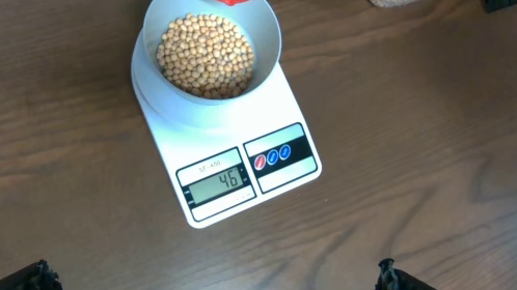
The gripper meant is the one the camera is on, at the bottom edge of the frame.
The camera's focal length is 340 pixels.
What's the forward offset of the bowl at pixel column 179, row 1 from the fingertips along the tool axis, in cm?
~27.3 cm
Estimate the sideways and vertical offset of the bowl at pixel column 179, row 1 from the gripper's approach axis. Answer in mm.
38 mm left and 74 mm up
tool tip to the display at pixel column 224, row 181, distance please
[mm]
~243 mm
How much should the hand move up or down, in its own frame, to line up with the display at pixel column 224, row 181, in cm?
8.9 cm down
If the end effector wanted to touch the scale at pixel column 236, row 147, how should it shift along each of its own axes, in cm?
1.6 cm right, 5.9 cm down and 24.4 cm forward
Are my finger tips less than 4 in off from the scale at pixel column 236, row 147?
No
